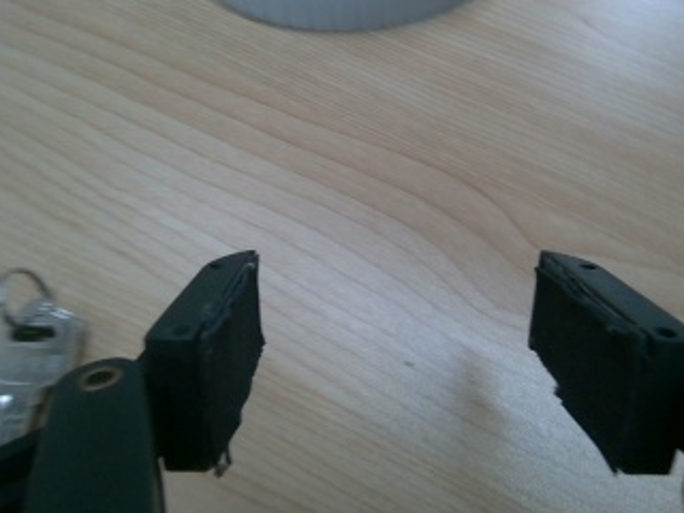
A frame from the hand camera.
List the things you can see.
Gripper fingers, wooden surface, grey ribbed object, metallic item with ring
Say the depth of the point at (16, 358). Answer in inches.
5.3
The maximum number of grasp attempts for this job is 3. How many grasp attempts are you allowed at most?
I am allowed at most 3 grasp attempts.
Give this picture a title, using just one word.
Tabletop
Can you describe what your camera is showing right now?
My two dark gripper fingers are open above a light wood-grain surface, with a metallic item with a ring at the left and the edge of a grey ribbed object at the top.
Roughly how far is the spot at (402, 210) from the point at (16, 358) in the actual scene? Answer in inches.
4.9
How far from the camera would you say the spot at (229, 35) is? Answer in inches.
7.8
